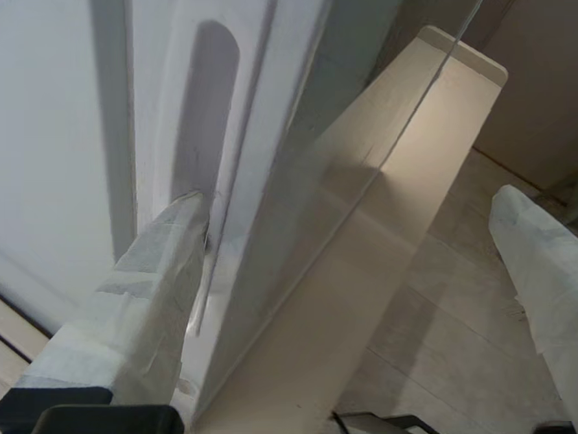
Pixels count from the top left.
Operator: Is it point (372, 224) or point (295, 388) that's closer to the camera?
Robot: point (295, 388)
Operator: What's the z-distance of point (422, 402) from the camera? In feet, please.
Robot: 4.4 feet
Operator: Of point (496, 330) and point (478, 429), which sits deeper in the scene?
Robot: point (496, 330)
Operator: What's the range from the camera to point (317, 330)? In feet, please.
Robot: 1.3 feet
Operator: How far is point (552, 171) from me, looking through this camera? In feet, please.
Robot: 6.3 feet
Operator: Point (552, 171) to point (422, 402), how far? In feet, please.
Robot: 4.2 feet
